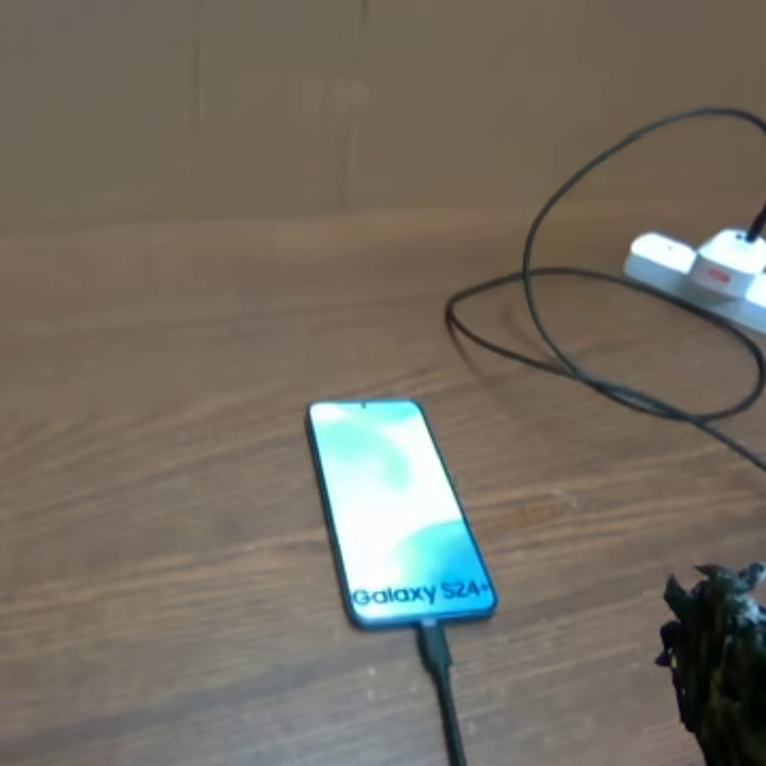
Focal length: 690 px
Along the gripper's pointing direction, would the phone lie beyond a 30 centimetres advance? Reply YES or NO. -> NO
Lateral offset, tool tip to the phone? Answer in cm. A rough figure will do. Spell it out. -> five centimetres right
